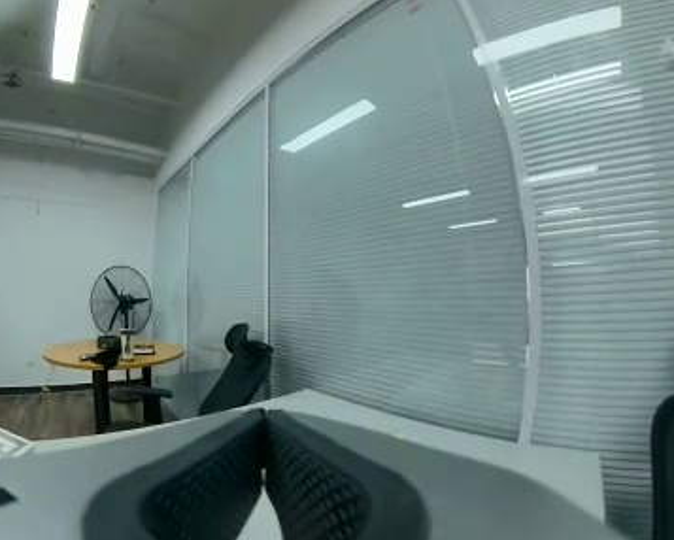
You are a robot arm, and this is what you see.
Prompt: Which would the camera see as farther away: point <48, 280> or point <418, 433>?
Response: point <48, 280>

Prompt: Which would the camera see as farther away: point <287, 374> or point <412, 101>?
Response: point <287, 374>

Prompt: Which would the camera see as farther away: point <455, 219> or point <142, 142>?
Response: point <142, 142>

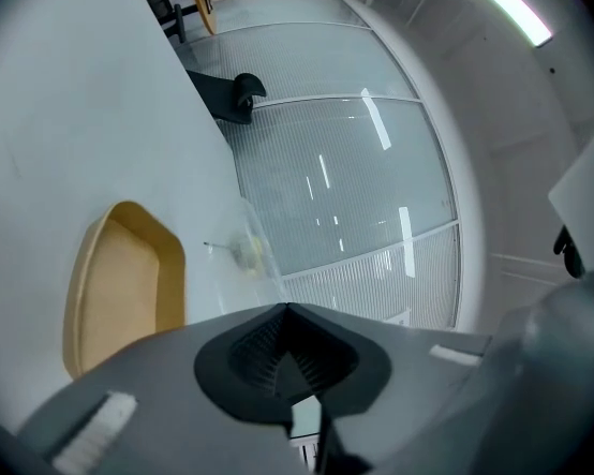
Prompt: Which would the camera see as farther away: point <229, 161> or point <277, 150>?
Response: point <277, 150>

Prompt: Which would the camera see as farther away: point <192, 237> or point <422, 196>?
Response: point <422, 196>

